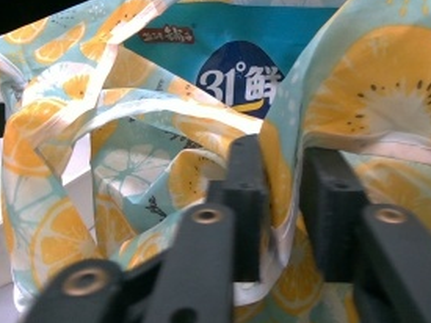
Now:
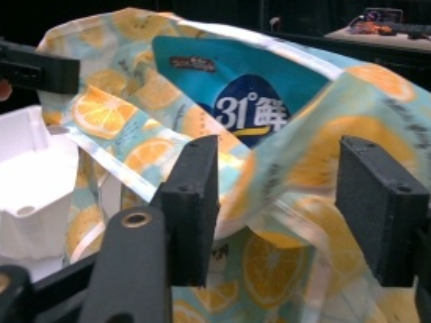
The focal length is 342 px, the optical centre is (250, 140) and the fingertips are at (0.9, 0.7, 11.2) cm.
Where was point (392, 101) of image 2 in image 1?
out of view
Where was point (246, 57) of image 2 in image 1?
[231, 19]
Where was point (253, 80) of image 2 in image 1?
[240, 47]
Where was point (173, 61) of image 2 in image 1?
[143, 35]
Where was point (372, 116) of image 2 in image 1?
out of view
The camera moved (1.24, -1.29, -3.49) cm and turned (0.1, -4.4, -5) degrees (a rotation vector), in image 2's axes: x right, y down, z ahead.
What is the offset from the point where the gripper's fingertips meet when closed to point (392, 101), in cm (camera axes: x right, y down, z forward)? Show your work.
In image 1: out of view, so can't triangulate
Depth by eye ≈ 11.1 cm
Right of the camera = (x − centre x) × depth / focal length = (392 − 250) × 11.1 / 342 = 4.6 cm
Down from the camera = (y − centre y) × depth / focal length = (101 − 140) × 11.1 / 342 = -1.3 cm
From the fingertips = (right, down, depth) − fingertips = (4.6, -1.3, 11.1) − (0.9, 0.7, 11.2) = (3.7, -2.0, -0.1) cm
Between the fingers? no
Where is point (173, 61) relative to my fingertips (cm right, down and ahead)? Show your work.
In image 1: (143, 35)
Lens distortion: small
Corrected for the turn = (143, 35) rotated by (-0.1, 4.4, 5) degrees = (180, 30)
Parallax in y = 30 − 61 = -31 px
Pixels from centre = 30 − 140 = -110 px
Depth = (focal length × move down − pixels from centre × move ahead) / parallax = (342 × (-1.29) − (-110) × (-3.49)) / (-31) = (-441.18 − 383.9) / (-31) = -825.08 / (-31) = 26.6 cm
Right of the camera = (x − centre x) × depth / focal length = (173 − 250) × 26.6 / 342 = -6.0 cm
Down from the camera = (y − centre y) × depth / focal length = (61 − 140) × 26.6 / 342 = -6.1 cm
From the fingertips = (right, down, depth) − fingertips = (-6.0, -6.1, 26.6) − (0.9, 0.7, 11.2) = (-6.9, -6.8, 15.4) cm
Between the fingers? no
